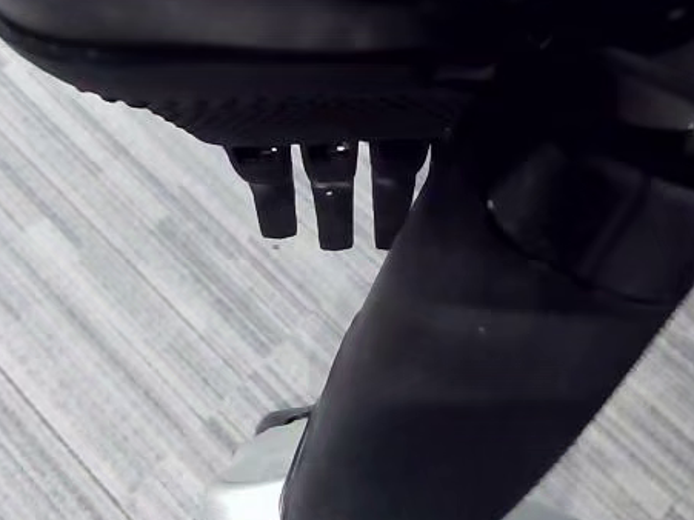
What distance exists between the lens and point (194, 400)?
0.599 m

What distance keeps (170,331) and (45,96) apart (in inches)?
16.52

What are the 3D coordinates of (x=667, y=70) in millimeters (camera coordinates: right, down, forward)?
(48, -28, 66)

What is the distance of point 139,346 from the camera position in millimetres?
618

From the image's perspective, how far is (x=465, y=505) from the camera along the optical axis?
113mm

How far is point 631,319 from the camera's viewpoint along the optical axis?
3.00 inches

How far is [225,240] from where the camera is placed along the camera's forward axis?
0.661 m

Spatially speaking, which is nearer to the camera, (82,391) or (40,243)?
(82,391)

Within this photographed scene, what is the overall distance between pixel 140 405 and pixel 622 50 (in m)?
0.643

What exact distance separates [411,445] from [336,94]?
0.079 metres

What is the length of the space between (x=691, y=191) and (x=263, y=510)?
264 millimetres

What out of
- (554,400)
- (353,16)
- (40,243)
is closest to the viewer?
(353,16)

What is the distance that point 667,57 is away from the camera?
6.5 centimetres

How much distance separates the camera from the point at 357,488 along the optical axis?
12.2cm

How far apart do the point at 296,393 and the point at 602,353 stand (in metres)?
0.551

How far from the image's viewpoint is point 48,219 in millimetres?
670

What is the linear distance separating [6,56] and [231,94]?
89.3cm

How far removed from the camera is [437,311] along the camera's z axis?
0.302ft

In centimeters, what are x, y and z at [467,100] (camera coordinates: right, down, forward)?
(2.0, -2.7, 7.8)

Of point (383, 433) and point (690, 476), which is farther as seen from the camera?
point (690, 476)

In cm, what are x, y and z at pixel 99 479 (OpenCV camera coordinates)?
(-29.1, 25.8, 57.4)

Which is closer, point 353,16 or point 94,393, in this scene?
point 353,16

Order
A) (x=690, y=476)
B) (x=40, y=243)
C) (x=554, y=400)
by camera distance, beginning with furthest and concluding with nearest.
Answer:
(x=40, y=243), (x=690, y=476), (x=554, y=400)
